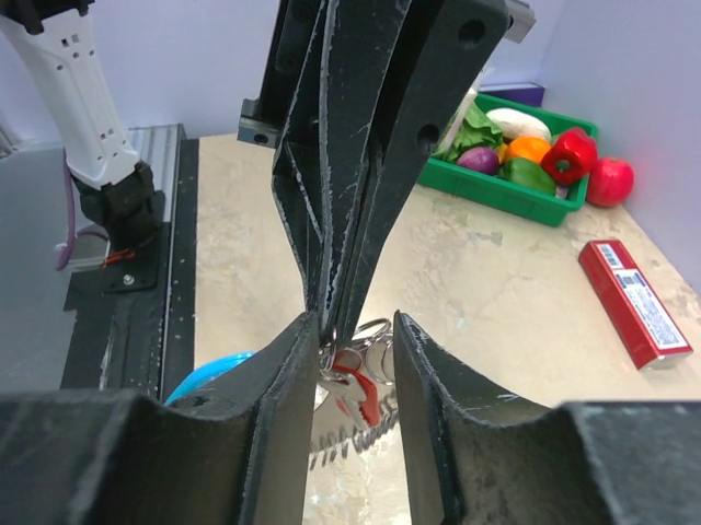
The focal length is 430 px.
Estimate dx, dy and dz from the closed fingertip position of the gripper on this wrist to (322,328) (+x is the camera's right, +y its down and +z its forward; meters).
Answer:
(-0.011, 0.003, 0.001)

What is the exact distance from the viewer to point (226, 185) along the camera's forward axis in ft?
2.408

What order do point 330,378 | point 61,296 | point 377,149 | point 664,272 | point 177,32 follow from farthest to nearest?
point 177,32, point 664,272, point 61,296, point 330,378, point 377,149

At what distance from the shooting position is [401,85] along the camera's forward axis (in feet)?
0.432

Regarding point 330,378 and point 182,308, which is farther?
point 182,308

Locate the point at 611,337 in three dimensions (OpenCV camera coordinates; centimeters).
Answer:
(33.5, 9.1, 56.6)

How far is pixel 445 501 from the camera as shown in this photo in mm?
65

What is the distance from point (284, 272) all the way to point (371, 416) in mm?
450

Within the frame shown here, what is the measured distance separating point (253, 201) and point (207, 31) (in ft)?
0.974

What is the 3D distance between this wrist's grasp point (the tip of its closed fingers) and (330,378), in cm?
3.8

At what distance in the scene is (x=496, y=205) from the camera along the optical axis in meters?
0.702

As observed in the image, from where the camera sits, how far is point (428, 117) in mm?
137

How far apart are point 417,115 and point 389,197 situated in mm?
27

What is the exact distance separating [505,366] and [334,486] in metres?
0.250

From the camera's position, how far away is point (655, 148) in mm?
652

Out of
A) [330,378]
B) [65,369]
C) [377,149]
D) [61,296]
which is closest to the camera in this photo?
[377,149]

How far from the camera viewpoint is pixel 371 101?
13.1 cm

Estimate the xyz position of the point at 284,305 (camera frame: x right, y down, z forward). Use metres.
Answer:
(-0.101, 0.050, 0.585)

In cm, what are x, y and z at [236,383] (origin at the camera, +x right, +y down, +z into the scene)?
(-2.4, 2.2, 8.4)

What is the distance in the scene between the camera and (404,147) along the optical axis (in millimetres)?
139

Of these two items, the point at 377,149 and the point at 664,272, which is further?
the point at 664,272

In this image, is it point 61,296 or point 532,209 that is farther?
point 532,209

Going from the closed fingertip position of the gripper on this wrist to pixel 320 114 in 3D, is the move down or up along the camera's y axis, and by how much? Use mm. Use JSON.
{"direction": "up", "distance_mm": 65}

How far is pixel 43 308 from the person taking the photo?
0.562m

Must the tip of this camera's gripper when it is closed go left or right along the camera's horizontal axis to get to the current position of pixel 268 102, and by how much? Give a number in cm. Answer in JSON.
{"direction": "left", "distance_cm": 3.5}

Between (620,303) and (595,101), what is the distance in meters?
0.405

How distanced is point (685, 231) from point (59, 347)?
868mm
